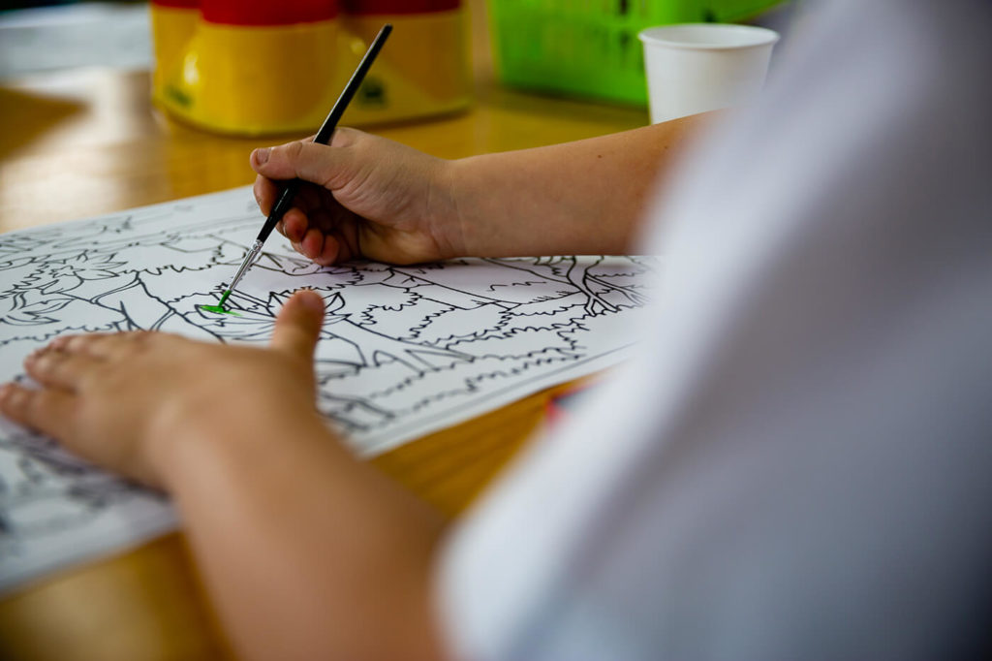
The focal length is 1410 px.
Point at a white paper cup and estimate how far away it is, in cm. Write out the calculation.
Location: (703, 67)
Opposite edges: (648, 79), (778, 40)
Span in the image = sqrt((778 - 648)**2 + (79 - 40)**2) = 136 px
Physical span ~ 7.2 cm
Distance from the camera = focal length * physical span / span in the image = 1410 * 7.2 / 136 = 74.6 cm
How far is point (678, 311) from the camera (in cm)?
37.1
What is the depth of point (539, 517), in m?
0.37
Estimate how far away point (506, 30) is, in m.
0.98
